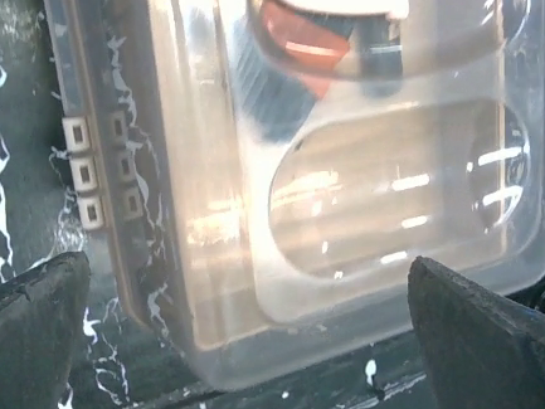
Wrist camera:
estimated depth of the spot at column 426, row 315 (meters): 0.136
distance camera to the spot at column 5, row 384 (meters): 0.100
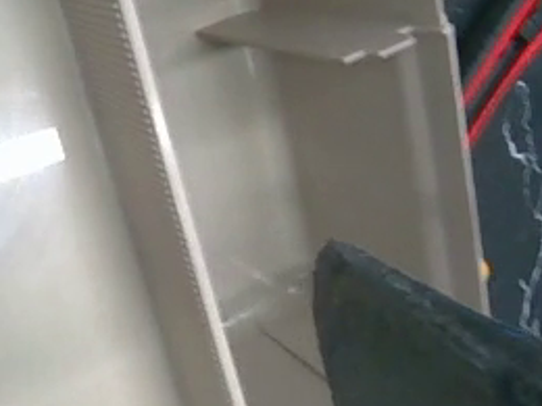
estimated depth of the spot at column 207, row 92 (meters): 0.423
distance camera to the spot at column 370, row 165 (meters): 0.406
